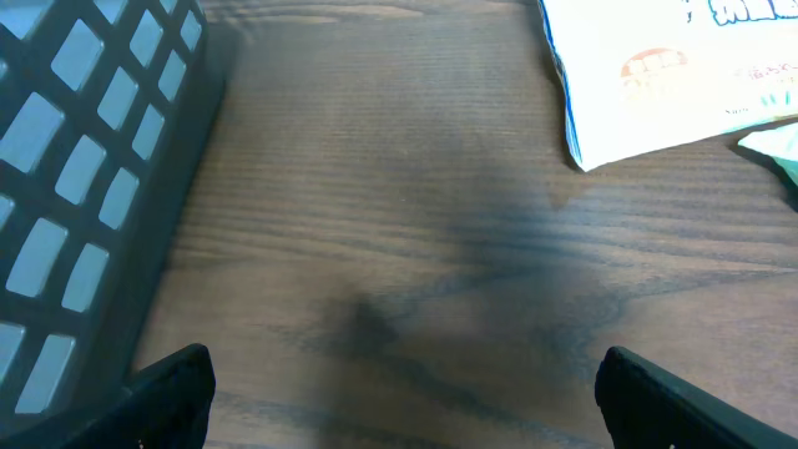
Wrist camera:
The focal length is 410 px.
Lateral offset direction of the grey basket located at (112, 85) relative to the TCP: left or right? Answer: left
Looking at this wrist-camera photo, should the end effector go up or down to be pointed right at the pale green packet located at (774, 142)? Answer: up
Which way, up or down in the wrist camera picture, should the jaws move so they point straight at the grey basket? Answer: up
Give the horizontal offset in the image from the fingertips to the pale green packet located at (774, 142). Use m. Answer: right by 0.173
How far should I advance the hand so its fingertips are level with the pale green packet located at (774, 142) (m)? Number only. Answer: 0.113
